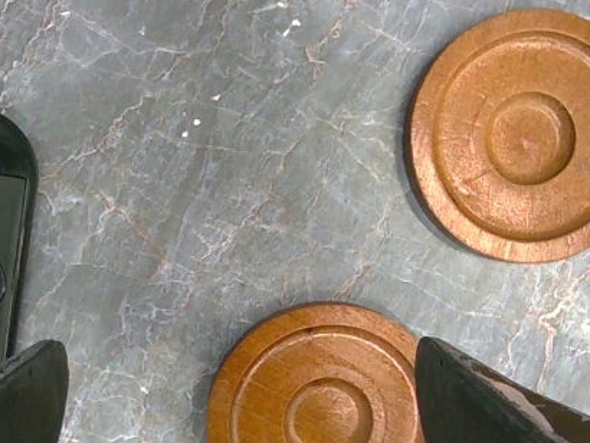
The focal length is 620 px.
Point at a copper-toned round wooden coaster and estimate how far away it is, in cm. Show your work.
Location: (534, 114)
Edges: (524, 260), (540, 10)
Span in pixels = √((540 - 524)² + (260 - 10)²) = 251 px
Real span ≈ 10.7 cm
Distance = focal length × real span / span in pixels = 620 × 10.7 / 251 = 26.4 cm
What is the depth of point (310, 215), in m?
0.28
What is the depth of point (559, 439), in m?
0.09
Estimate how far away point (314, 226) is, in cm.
27.9
